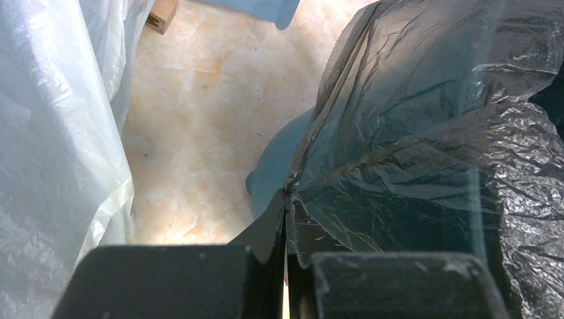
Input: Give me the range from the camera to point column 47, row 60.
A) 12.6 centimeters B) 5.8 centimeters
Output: A
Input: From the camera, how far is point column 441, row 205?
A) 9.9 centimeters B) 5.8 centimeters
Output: A
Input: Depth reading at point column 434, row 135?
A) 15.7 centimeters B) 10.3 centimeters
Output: B
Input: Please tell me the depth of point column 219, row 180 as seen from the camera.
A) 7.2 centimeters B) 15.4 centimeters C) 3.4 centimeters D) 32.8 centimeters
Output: D
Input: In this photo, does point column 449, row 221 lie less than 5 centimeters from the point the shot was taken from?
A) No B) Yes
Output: A
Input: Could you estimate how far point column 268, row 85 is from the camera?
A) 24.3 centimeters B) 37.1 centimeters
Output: B
